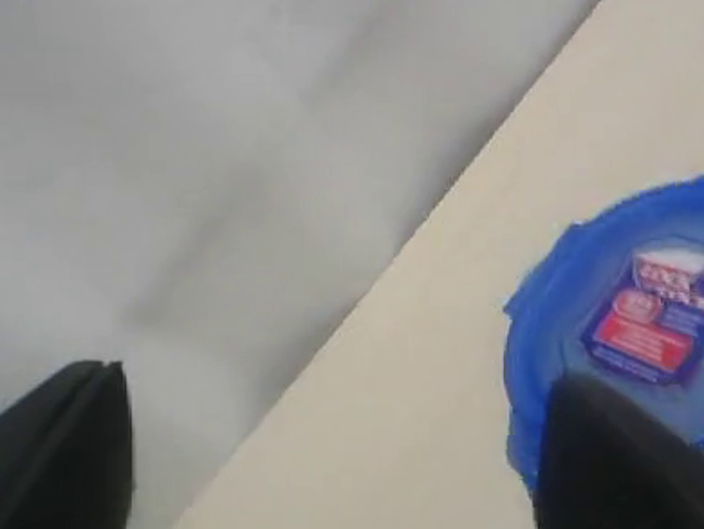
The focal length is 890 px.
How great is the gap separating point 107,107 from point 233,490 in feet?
0.910

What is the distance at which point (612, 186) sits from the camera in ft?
1.777

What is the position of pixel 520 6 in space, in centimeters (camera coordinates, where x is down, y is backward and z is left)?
(-18.3, -62.8, -12.0)

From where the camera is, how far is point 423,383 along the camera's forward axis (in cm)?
55.6

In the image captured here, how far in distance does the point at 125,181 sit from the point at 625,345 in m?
0.386

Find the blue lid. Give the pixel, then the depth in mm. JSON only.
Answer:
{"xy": [692, 316], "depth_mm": 221}

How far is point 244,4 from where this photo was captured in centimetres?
55.0

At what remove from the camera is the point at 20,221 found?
1.721 feet

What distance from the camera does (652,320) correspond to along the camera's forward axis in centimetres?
22.8

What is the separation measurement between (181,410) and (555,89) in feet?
1.150

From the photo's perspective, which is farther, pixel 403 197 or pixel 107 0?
pixel 403 197

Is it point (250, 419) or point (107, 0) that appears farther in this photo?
point (250, 419)

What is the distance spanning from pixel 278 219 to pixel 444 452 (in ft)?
0.622

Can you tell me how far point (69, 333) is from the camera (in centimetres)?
55.2

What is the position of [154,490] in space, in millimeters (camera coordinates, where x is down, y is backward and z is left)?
(153, -608, 134)

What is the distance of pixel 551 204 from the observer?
57.3 cm

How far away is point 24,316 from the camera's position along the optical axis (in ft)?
1.765
